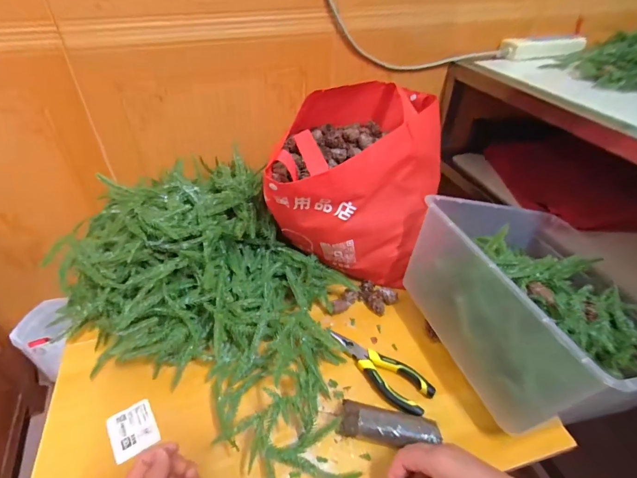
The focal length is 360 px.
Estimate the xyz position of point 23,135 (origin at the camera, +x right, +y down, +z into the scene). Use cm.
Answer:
(-51.6, -18.1, 60.7)

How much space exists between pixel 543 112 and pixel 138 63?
0.706m

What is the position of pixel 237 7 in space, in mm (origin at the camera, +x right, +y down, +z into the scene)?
(-135, -384, 592)

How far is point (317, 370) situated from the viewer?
465 millimetres

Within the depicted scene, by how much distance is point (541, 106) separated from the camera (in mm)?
651

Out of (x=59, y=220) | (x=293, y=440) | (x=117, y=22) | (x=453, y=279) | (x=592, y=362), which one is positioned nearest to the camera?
(x=592, y=362)

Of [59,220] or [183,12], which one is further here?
[59,220]

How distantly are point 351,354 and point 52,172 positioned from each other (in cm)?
63.6

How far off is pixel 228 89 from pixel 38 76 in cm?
30.4

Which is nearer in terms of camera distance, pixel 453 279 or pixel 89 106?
pixel 453 279

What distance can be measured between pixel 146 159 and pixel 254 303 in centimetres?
39.9

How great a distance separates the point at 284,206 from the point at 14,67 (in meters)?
0.491

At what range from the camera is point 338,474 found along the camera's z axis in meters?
0.386

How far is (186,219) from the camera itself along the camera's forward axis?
49.5 centimetres

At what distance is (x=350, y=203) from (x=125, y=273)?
32.1 cm

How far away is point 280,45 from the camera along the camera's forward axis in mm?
657

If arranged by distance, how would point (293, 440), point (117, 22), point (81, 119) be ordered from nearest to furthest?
point (293, 440)
point (117, 22)
point (81, 119)

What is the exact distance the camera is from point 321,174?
1.452 ft

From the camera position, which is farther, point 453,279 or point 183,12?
point 183,12

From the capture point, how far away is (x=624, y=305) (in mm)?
501

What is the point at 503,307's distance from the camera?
15.69 inches

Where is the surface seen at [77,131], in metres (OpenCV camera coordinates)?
(-0.434, -0.193, 0.628)

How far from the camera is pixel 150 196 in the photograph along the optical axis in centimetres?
49.1
